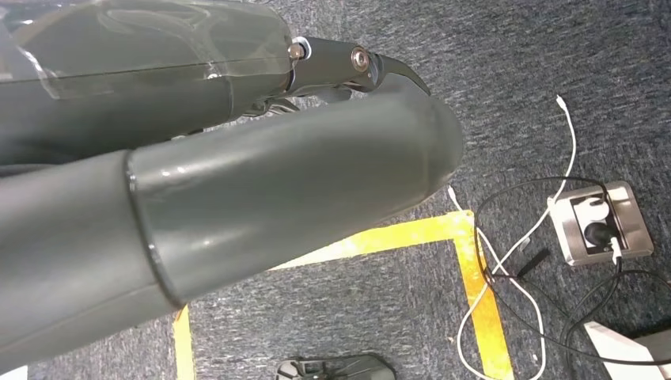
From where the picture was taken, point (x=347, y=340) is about 24 inches away.
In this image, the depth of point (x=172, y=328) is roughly 29 inches.
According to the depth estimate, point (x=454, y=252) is 22 inches from the camera.
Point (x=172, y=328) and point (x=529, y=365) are 27 inches apart.
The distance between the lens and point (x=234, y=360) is 26 inches.
